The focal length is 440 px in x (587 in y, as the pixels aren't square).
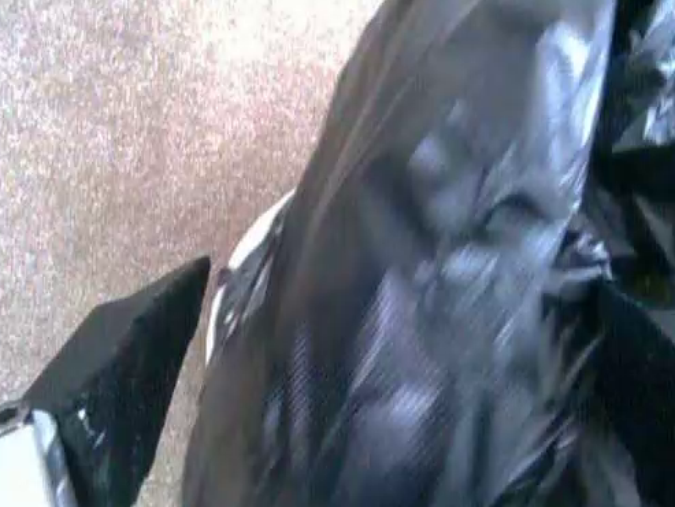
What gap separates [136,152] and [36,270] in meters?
0.091

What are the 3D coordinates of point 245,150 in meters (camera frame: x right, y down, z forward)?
(-0.077, -0.065, 0.378)

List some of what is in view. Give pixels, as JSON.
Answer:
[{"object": "trash bin", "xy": [237, 277]}]

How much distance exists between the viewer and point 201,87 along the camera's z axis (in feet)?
1.201

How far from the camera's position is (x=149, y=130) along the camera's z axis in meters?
0.342

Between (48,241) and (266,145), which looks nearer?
(48,241)

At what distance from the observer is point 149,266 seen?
12.98 inches

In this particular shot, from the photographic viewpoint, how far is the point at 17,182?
29.7 cm

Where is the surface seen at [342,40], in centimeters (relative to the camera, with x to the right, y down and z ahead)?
(0.6, -15.7, 44.0)

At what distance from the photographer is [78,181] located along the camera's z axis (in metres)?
0.314

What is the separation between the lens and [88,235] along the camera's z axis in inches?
12.32

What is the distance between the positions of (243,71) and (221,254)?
12.1cm

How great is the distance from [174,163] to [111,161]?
44mm

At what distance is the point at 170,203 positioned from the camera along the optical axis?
1.124ft

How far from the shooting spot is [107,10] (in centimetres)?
33.7

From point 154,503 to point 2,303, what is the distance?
14.1 centimetres

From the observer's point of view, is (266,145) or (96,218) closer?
(96,218)
